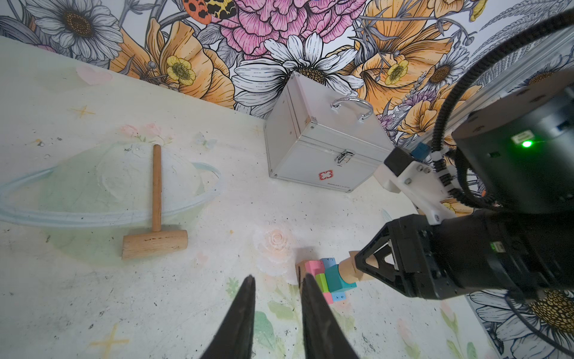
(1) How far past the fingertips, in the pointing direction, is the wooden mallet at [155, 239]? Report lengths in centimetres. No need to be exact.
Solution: Approx. 14 centimetres.
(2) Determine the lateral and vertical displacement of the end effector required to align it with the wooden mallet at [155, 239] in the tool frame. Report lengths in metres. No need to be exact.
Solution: 0.16 metres left, then 0.10 metres down.
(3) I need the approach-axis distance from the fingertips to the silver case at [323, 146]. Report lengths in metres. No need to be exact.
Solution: Approx. 0.31 metres.
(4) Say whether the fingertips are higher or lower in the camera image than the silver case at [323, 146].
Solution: Lower.
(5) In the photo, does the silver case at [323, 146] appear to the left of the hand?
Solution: No.
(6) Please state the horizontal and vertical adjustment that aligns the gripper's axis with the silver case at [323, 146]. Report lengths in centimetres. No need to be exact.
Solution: 9 centimetres right, then 4 centimetres down.
